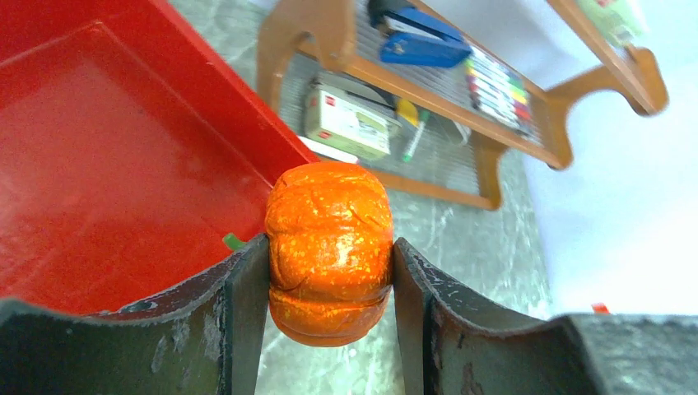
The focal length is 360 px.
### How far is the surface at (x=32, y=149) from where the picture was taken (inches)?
11.0 inches

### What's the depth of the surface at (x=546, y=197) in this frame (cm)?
87.8 centimetres

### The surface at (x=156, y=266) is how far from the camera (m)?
0.314 metres

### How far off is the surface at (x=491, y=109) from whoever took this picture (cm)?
45.5 centimetres

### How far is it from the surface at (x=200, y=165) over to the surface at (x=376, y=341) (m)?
0.298 metres

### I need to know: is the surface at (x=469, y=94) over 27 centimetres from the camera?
yes

